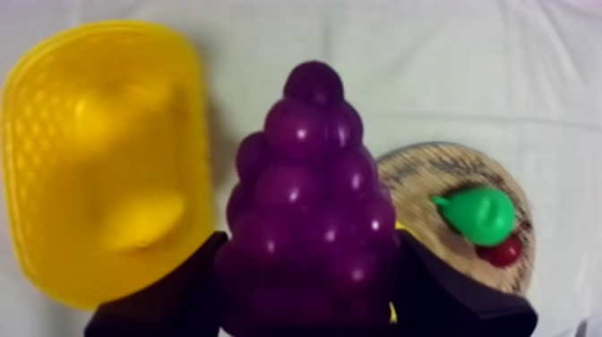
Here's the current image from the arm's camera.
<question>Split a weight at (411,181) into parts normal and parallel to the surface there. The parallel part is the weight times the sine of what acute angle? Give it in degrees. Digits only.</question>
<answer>7</answer>
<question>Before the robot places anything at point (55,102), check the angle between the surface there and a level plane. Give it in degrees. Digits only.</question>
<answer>85</answer>
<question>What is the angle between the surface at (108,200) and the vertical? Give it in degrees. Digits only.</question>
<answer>85</answer>
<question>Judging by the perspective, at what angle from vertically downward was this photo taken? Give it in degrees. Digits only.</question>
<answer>7</answer>
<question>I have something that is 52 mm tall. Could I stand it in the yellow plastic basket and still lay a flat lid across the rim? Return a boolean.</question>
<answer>true</answer>
